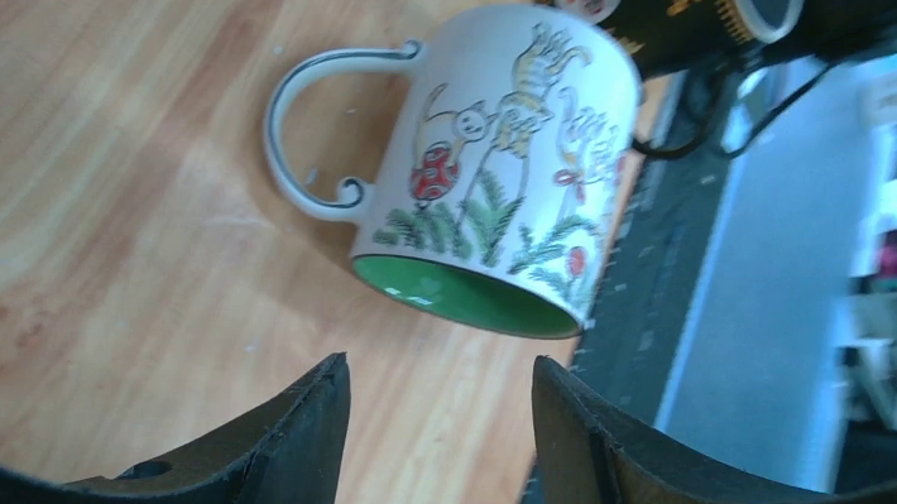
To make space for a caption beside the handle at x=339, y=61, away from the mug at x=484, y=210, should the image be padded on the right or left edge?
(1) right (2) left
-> (2) left
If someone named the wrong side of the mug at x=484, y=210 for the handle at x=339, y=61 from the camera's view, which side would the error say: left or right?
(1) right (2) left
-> (1) right
